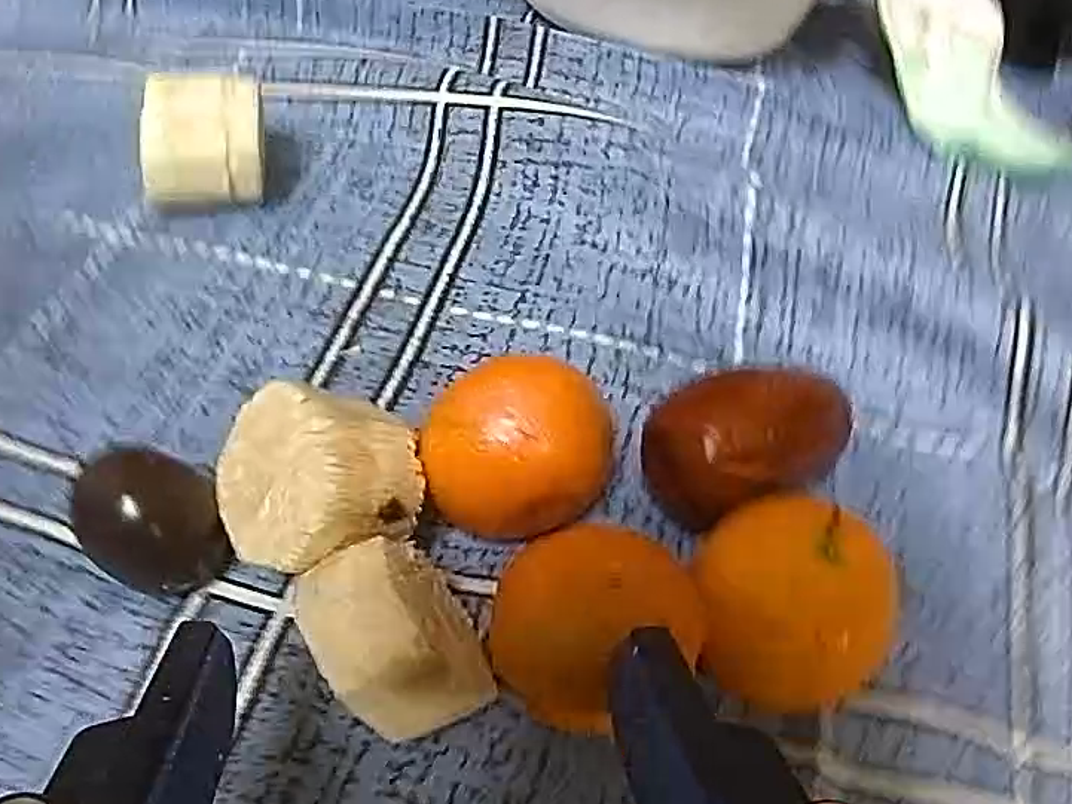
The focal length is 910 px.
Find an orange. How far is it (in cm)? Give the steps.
Location: (589, 624)
Endpoints: (505, 688), (670, 554)
Apparent span = sqrt((670 - 505)**2 + (688 - 554)**2) = 213 px
Real span ~ 3.2 cm
Distance from the camera = focal length * real span / apparent span = 910 * 3.2 / 213 = 13.7 cm
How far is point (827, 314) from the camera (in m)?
0.203
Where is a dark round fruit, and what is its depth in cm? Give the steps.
Location: (146, 520)
Endpoints: (126, 445), (168, 595)
Apparent span = sqrt((168 - 126)**2 + (595 - 445)**2) = 156 px
Real span ~ 2.7 cm
Distance from the camera = focal length * real span / apparent span = 910 * 2.7 / 156 = 15.8 cm
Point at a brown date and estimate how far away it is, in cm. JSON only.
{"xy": [745, 434], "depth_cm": 15.4}
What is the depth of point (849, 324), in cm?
20.0
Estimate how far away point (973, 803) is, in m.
0.128
